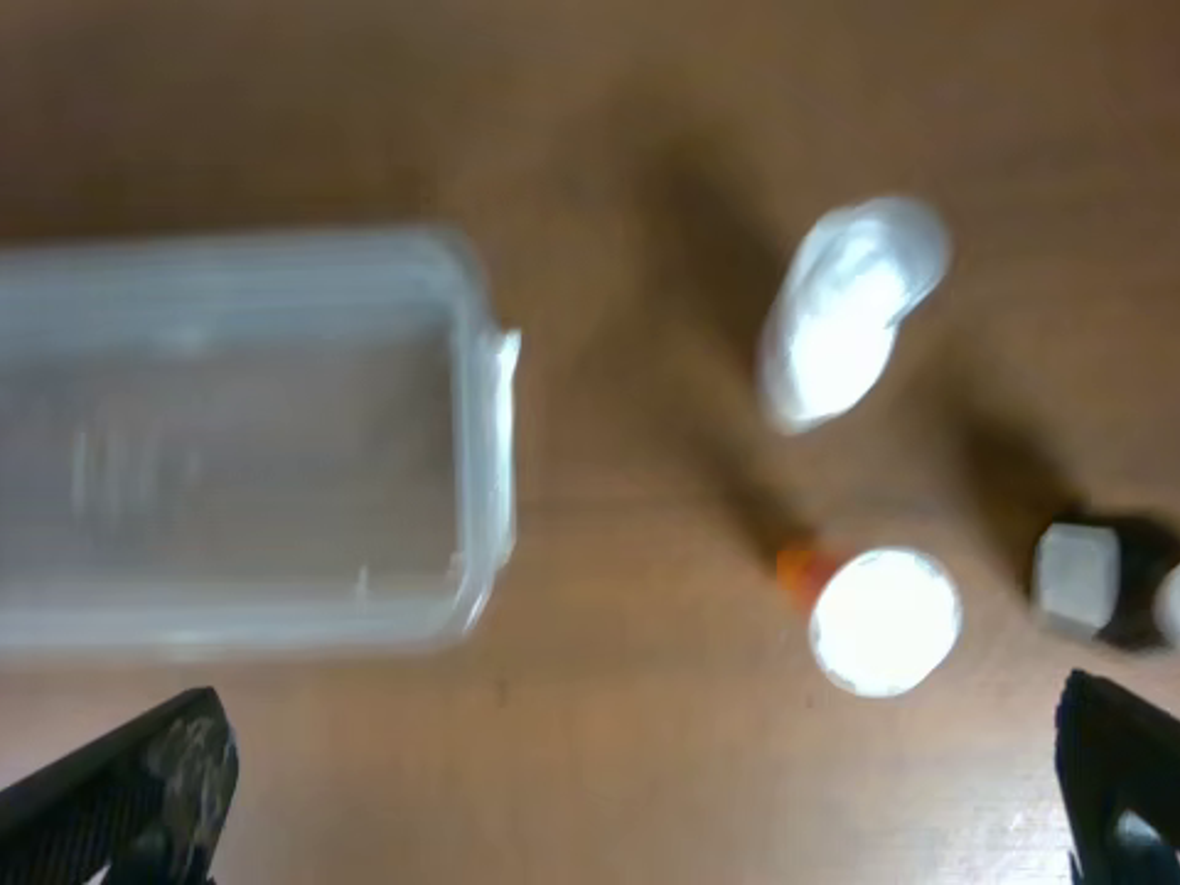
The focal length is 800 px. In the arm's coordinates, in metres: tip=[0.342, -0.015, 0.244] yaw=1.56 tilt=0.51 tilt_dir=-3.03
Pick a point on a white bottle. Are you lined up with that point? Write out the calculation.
White bottle: pixel (869, 269)
Spot straight below the gripper: (655, 567)
Error right in the image ~ 0.060 m
Error up in the image ~ 0.091 m
Image right, in the arm's axes = (cos(yaw), sin(yaw)) = (cos(1.56), sin(1.56)) = (0.011, 1.000)
Image up, in the arm's axes = (-sin(yaw), cos(yaw)) = (-1.000, 0.011)
Move = error right * image right + error up * image up = 0.060 * (0.011, 1.000) + 0.091 * (-1.000, 0.011) = (-0.090, 0.061) m
Goal = tip + move = (0.342, -0.015) + (-0.090, 0.061) = (0.252, 0.046) m
Distance to move = sqrt((-0.090)**2 + 0.061**2) = 0.109 m
Lined up (within 0.02 m)? 0.109 >= 0.02, so no
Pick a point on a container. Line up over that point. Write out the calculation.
Container: pixel (173, 428)
Spot straight below the gripper: (655, 567)
Error right in the image ~ -0.223 m
Error up in the image ~ 0.062 m
Image right, in the arm's axes = (cos(yaw), sin(yaw)) = (cos(1.56), sin(1.56)) = (0.011, 1.000)
Image up, in the arm's axes = (-sin(yaw), cos(yaw)) = (-1.000, 0.011)
Move = error right * image right + error up * image up = -0.223 * (0.011, 1.000) + 0.062 * (-1.000, 0.011) = (-0.064, -0.222) m
Goal = tip + move = (0.342, -0.015) + (-0.064, -0.222) = (0.278, -0.237) m
Distance to move = sqrt((-0.064)**2 + (-0.222)**2) = 0.231 m
Lined up to begin with (within 0.02 m)? 0.231 >= 0.02, so no
